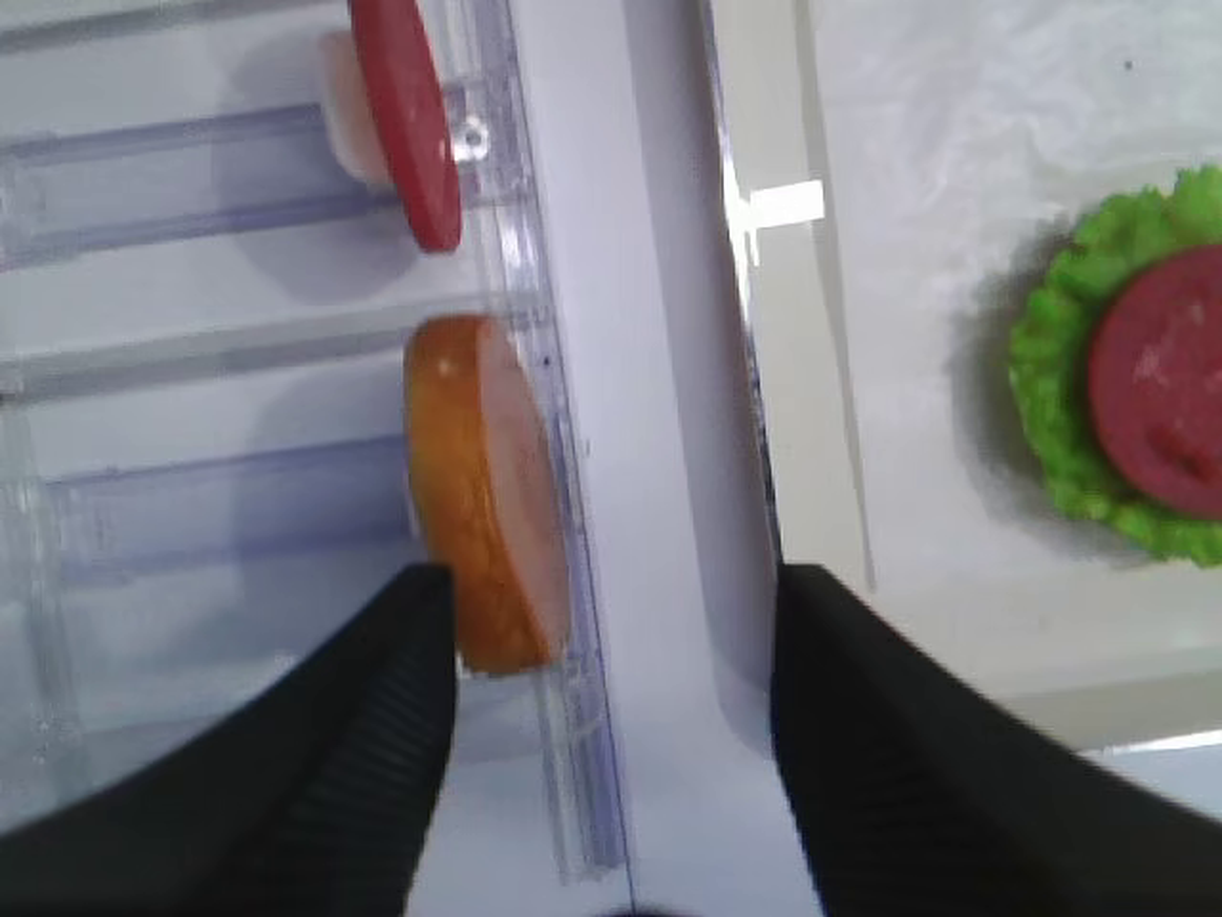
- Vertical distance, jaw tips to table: 177 millimeters
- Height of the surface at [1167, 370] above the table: 31 millimeters
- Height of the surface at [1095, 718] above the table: 0 millimeters
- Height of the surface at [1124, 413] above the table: 31 millimeters
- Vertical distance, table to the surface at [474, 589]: 97 millimeters
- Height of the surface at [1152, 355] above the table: 31 millimeters
